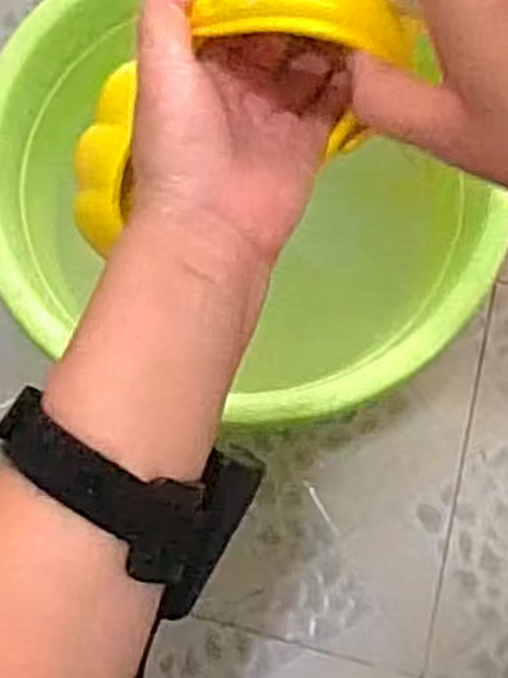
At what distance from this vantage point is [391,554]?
71.5 centimetres

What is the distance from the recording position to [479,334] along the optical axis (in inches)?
29.68

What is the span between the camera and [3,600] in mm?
321

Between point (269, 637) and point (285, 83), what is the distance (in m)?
0.429

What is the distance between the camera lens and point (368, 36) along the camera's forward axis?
0.346m

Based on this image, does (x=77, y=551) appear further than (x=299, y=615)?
No

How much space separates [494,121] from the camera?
0.306 m

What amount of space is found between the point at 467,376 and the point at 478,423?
3.6 cm

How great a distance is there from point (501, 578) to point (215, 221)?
462mm

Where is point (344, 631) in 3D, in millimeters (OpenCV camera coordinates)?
(63, 206, 701)

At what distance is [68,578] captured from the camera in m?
0.321

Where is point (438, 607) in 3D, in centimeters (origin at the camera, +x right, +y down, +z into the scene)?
(13.0, 18.9, 70.6)

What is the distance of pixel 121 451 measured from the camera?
0.327 metres

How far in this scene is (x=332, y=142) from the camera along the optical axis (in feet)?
1.358

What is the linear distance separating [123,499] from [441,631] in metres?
0.441

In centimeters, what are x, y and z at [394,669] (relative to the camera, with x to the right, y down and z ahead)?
(9.7, 22.9, 69.5)

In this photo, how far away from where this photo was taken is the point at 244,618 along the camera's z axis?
2.278ft

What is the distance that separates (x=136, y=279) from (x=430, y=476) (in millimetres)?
438

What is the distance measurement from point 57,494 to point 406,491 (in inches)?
17.33
